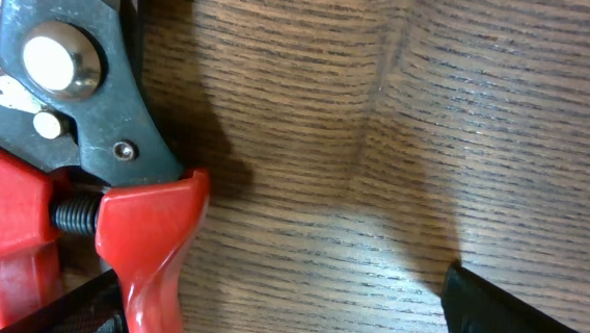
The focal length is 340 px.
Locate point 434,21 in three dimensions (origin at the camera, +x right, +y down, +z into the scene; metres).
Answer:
(0.029, -0.031, 0.070)

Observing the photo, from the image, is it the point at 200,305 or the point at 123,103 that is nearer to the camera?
the point at 123,103

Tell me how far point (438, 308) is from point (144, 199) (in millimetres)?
90

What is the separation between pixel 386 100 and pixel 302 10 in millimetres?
27

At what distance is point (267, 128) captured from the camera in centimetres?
7.9

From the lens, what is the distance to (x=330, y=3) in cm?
6.8

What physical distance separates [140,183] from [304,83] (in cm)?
4.1

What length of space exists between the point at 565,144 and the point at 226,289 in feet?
0.320

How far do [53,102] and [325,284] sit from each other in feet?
0.265

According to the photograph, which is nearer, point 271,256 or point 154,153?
point 154,153

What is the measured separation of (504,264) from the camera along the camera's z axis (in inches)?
3.82

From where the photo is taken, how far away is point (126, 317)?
0.080 metres

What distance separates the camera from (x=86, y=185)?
0.079 metres

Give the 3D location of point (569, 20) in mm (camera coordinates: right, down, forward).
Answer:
(58, -31, 70)

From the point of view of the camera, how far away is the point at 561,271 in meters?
0.098

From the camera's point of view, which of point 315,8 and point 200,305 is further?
point 200,305

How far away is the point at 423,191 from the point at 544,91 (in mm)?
36

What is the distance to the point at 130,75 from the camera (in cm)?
6.0

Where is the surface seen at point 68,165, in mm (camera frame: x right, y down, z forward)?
(-48, 0, 70)

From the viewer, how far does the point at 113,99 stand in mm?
61

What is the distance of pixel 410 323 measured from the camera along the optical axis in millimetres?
106
